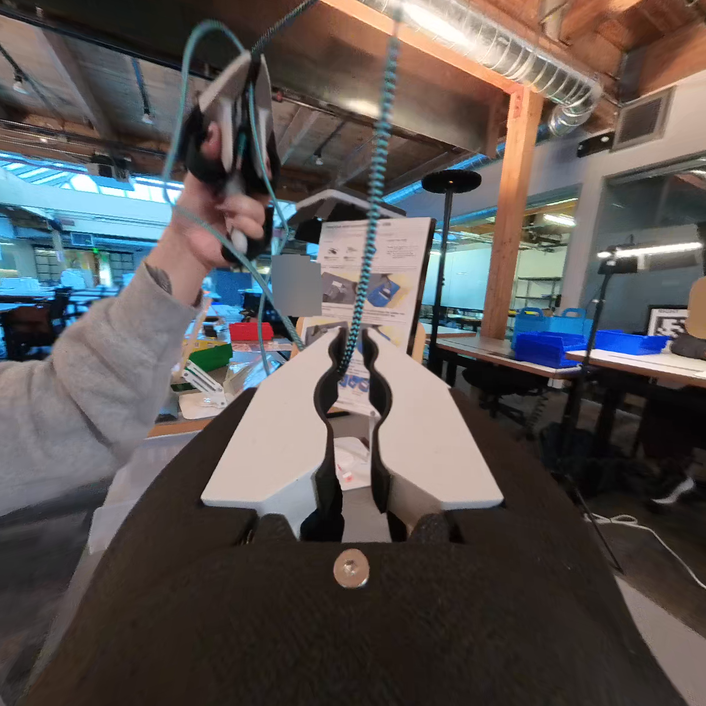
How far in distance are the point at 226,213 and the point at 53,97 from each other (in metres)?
6.239

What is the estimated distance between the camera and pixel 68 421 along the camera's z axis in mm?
325

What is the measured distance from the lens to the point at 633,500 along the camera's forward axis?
1769mm

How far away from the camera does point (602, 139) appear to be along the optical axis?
310.5 centimetres

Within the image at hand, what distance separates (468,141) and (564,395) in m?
3.001

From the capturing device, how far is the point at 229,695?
38 mm

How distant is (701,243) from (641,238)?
105.81 inches

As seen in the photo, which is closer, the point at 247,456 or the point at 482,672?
the point at 482,672

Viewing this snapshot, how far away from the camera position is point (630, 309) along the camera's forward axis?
10.331ft

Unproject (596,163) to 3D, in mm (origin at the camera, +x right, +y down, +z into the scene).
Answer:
(2582, -2001, 3248)

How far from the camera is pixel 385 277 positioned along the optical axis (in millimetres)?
697

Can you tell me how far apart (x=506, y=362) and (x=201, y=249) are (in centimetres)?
188.4

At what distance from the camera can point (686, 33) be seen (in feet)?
8.457

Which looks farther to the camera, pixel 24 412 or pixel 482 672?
pixel 24 412

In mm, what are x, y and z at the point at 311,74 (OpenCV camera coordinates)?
(-290, -1937, 2154)

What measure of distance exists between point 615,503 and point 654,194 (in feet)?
10.139

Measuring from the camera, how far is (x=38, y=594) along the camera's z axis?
1.102 meters

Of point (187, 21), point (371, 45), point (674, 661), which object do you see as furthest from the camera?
point (371, 45)

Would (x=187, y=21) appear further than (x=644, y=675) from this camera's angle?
Yes

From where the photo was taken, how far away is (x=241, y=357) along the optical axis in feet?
5.287

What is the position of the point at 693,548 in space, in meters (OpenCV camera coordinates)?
(1.628, 0.936, 1.438)

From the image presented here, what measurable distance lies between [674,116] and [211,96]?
14.111 feet

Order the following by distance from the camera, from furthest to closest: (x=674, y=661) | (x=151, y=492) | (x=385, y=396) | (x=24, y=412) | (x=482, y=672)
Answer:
1. (x=674, y=661)
2. (x=24, y=412)
3. (x=385, y=396)
4. (x=151, y=492)
5. (x=482, y=672)
